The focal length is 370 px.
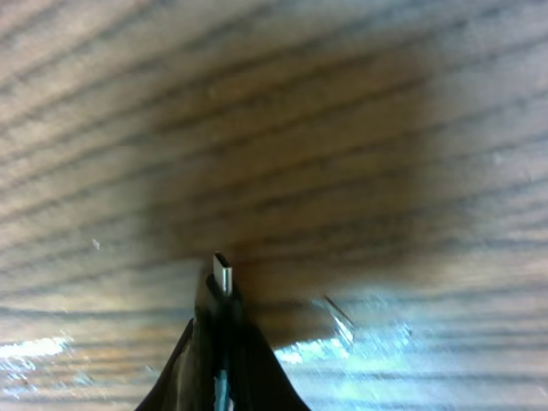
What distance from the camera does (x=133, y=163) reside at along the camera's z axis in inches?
3.37

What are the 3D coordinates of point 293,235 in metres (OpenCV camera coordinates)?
(0.004, 0.007, 0.088)

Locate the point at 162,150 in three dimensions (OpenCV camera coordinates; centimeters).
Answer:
(-2.6, -1.3, 8.4)

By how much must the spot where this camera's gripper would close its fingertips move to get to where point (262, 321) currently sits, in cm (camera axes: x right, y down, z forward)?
(0.7, -0.4, 0.2)

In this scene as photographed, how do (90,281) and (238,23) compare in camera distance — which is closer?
(238,23)

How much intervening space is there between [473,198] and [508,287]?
23mm

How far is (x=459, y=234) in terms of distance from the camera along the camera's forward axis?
0.276 ft

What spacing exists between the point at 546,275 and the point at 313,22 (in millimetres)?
73

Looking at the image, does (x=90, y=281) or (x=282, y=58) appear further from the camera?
(x=90, y=281)

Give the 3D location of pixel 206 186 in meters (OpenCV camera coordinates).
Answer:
(-0.016, -0.004, 0.086)

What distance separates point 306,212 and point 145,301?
0.166 ft

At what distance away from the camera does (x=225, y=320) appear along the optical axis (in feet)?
0.289

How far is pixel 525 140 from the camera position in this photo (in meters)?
0.077

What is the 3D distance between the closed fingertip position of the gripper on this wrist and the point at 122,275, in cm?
3.4

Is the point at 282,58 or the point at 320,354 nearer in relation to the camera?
the point at 282,58

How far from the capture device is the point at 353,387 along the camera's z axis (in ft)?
0.329

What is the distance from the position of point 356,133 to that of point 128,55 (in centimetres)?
5.2

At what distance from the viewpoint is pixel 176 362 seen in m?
0.070

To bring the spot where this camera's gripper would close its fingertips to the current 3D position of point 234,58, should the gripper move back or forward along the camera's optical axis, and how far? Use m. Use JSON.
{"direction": "back", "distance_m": 0.018}

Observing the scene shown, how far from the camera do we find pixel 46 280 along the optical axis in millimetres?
100

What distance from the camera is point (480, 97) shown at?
2.94 inches

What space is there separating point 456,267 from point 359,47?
0.052 metres

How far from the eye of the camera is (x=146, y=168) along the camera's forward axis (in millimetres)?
86

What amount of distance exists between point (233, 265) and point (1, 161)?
2.60 inches

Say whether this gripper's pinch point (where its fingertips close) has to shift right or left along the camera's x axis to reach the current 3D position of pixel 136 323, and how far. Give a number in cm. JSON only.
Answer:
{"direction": "left", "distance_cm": 2.9}
